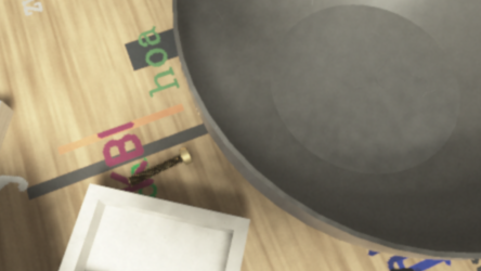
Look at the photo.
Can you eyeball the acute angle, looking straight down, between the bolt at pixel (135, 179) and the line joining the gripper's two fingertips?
26 degrees

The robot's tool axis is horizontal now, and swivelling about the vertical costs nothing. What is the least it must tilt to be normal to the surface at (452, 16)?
59 degrees

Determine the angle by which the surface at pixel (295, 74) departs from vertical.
90 degrees

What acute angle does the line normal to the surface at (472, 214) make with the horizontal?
39 degrees

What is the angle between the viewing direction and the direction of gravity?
21 degrees

